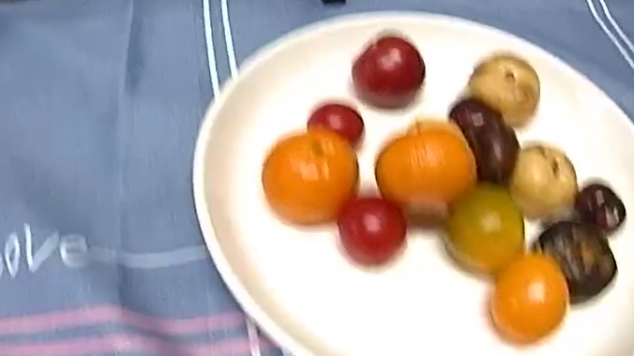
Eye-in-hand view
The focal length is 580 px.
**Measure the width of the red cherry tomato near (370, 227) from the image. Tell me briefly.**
0.031 m or so.

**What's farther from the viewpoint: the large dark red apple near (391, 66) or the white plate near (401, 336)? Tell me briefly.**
The large dark red apple is further away.

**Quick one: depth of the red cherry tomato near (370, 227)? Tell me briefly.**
I'd say 0.255 m.

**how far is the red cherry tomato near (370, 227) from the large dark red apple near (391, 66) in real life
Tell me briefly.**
Approximately 0.108 m.

